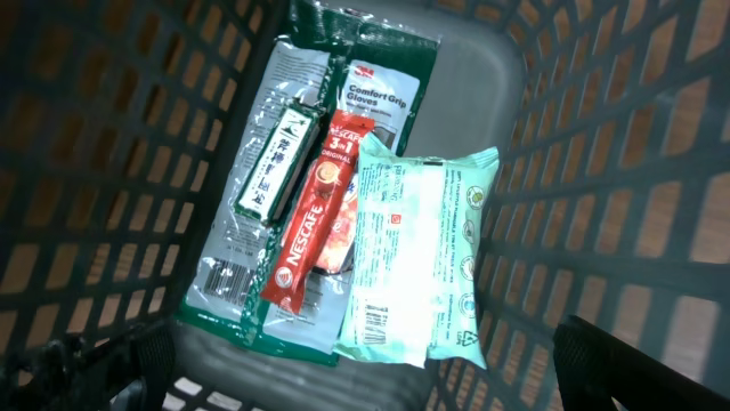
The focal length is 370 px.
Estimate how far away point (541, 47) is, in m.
0.264
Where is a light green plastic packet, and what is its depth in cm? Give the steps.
Position in the image: (408, 323)
Edge pixels: (409, 363), (430, 158)
Size in the image = √((430 - 409)² + (363 - 158)²) = 206 px
True size ≈ 11.0 cm
Distance = focal length · true size / size in the image = 370 · 11.0 / 206 = 19.8 cm
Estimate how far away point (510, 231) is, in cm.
24.0
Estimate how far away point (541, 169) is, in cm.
22.4
